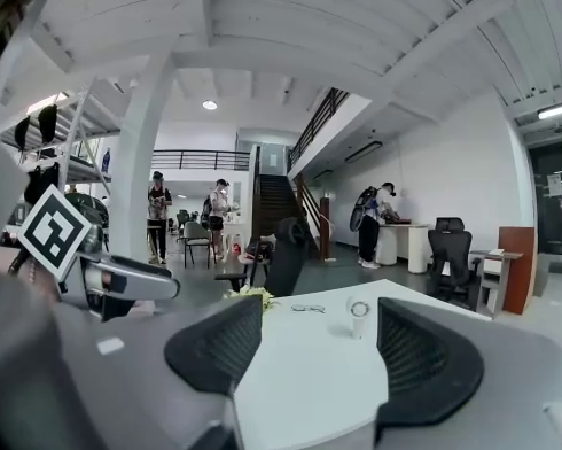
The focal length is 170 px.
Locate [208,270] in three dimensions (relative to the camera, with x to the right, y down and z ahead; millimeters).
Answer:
(-1227, 754, 2863)

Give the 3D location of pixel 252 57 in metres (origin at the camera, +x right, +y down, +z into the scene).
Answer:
(-0.343, -1.538, 1.242)

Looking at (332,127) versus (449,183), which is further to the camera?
(332,127)

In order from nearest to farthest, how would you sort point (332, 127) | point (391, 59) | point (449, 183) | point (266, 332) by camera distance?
point (266, 332) → point (391, 59) → point (449, 183) → point (332, 127)

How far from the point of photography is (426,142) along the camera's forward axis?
204.2 centimetres

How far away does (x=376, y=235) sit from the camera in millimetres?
2724

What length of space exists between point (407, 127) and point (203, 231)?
13.295 ft

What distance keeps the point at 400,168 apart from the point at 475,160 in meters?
1.411

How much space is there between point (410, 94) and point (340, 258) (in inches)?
125.23

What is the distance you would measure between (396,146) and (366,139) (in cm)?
65.5

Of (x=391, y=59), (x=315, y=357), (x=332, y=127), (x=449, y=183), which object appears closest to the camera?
(x=315, y=357)

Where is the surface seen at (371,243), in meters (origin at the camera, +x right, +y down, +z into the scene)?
(1.560, 0.353, 2.757)

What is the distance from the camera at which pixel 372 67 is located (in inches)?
52.63

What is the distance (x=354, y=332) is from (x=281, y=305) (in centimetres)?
33.0

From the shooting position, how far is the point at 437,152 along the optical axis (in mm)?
1859

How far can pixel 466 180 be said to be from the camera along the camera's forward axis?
4.821ft

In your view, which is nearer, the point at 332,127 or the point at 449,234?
the point at 449,234

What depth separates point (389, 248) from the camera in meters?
2.574

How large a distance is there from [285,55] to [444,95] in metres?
2.209

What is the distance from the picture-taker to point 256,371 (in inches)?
14.00

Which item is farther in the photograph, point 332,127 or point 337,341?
point 332,127

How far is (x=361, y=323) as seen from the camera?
0.419m

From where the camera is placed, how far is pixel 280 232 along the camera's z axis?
1.207m
